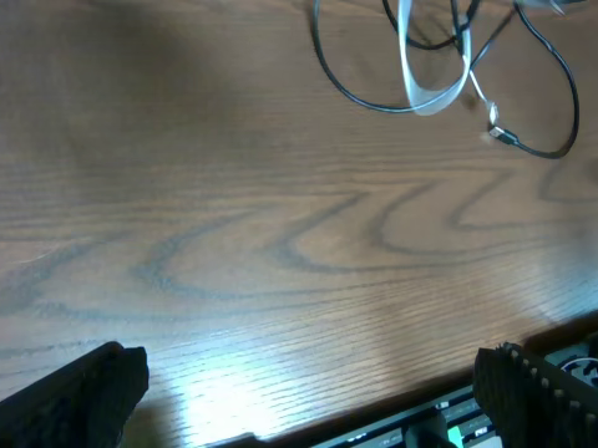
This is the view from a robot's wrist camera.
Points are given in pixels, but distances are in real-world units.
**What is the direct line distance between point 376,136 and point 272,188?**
approximately 12.4 centimetres

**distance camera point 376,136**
approximately 40.7 centimetres

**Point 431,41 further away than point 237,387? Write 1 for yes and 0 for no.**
1

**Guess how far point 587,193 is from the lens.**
approximately 49.7 centimetres

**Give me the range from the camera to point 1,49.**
approximately 31.1 centimetres

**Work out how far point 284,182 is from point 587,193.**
approximately 39.9 centimetres

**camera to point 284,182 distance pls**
approximately 37.3 centimetres

